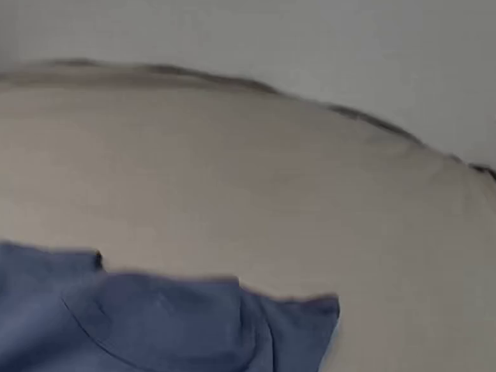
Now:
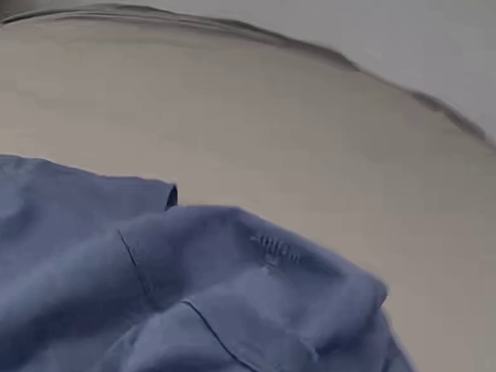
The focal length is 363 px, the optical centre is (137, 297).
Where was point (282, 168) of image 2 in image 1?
[185, 220]
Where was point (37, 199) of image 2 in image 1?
[6, 271]
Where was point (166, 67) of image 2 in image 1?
[98, 136]
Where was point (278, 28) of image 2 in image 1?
[205, 63]
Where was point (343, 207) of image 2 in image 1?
[233, 243]
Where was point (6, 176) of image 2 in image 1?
out of view
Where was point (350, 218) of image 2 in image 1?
[237, 251]
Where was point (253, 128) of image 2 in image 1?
[165, 187]
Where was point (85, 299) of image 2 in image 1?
[46, 338]
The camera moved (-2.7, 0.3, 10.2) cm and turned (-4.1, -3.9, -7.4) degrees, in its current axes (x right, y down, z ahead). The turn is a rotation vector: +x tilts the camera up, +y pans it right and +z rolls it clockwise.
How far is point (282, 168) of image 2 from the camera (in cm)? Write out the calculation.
Match in image 1: (185, 220)
Lens distortion: too large to triangulate
Depth ≈ 25.9 cm
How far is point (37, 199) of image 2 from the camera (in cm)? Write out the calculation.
Match in image 1: (6, 271)
Lens distortion: too large to triangulate
Depth ≈ 18.8 cm
